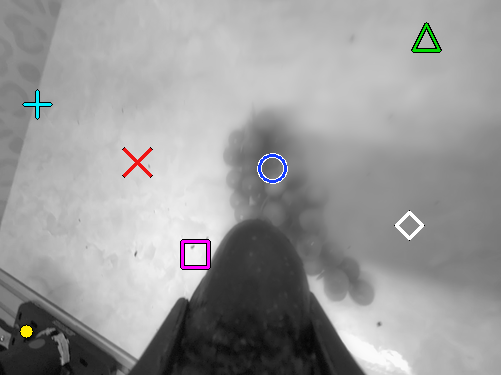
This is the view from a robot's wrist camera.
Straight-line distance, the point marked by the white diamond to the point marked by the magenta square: 20.9cm.
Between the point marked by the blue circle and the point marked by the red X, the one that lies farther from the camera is the point marked by the red X.
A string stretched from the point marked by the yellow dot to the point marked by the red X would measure 28.6cm.
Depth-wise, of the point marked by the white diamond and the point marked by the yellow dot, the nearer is the point marked by the white diamond.
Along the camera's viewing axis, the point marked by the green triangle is 19.8cm out.
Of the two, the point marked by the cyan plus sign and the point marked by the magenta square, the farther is the point marked by the cyan plus sign.
